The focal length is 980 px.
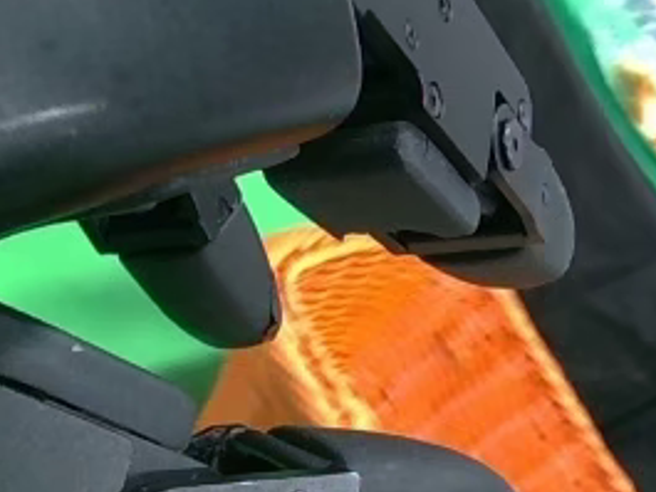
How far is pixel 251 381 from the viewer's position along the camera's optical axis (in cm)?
33.6

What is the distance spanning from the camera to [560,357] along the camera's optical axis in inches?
38.22

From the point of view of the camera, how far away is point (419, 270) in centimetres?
45.5

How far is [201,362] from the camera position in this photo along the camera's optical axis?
0.405 meters

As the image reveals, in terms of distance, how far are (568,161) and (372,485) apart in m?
0.893

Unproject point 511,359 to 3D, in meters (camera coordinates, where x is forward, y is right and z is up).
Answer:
(0.462, 0.089, -0.055)

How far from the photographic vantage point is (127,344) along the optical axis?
1.241 ft

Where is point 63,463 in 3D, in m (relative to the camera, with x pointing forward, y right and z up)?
(0.097, -0.027, -0.022)

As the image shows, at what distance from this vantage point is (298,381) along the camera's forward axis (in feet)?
0.994

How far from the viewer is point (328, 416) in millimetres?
301

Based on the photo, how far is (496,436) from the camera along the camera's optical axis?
1.511 ft

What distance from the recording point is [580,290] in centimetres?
96.2

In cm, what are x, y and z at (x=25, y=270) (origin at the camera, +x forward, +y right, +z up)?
(36.4, -11.0, -1.0)
